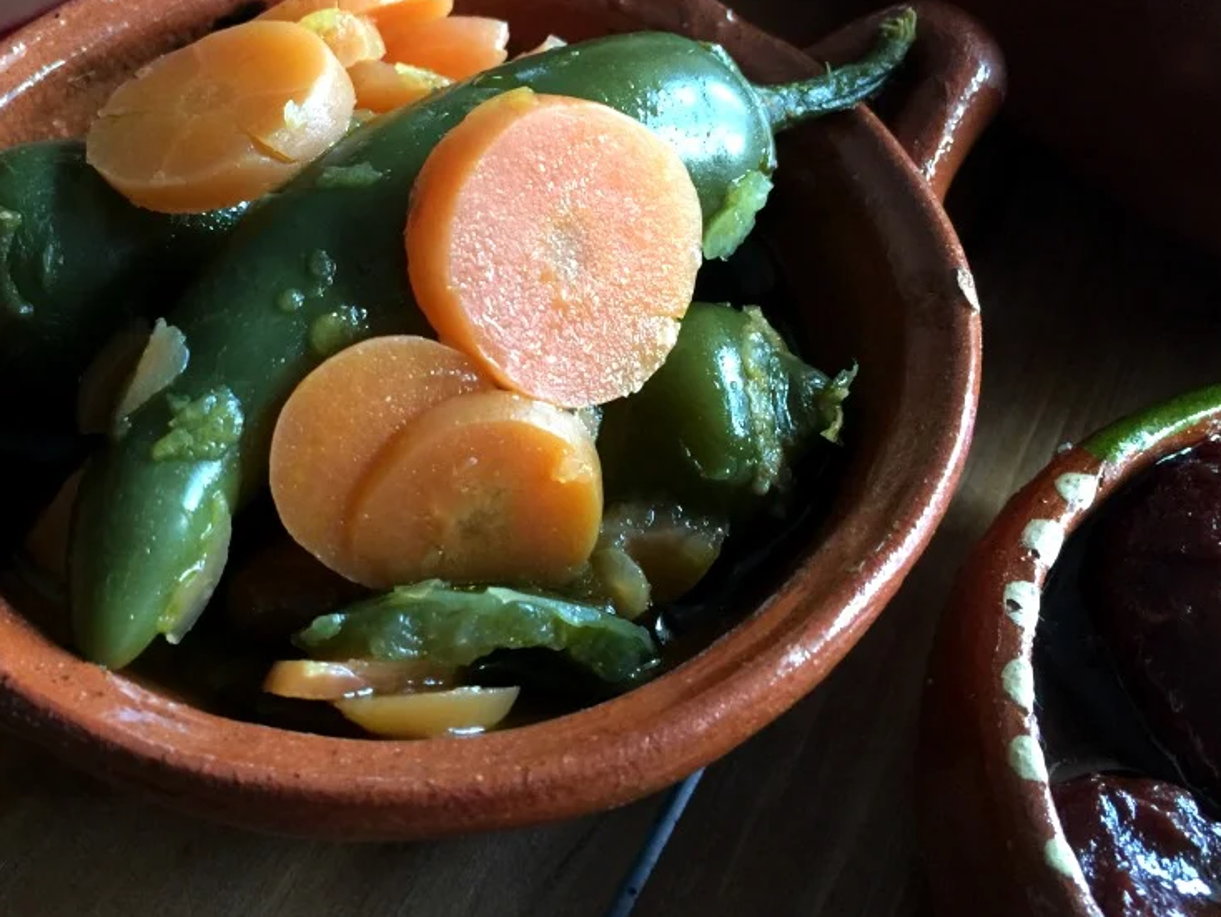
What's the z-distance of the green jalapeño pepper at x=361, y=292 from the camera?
The depth is 7.5 in.
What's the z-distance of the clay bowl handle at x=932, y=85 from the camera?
The depth is 8.7 in.
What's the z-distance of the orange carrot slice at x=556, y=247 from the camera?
The depth is 7.4 in.
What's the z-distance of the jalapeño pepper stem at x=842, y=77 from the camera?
The depth is 8.5 in.
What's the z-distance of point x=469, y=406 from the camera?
The depth is 7.2 in.
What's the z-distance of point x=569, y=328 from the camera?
The depth is 7.4 in.
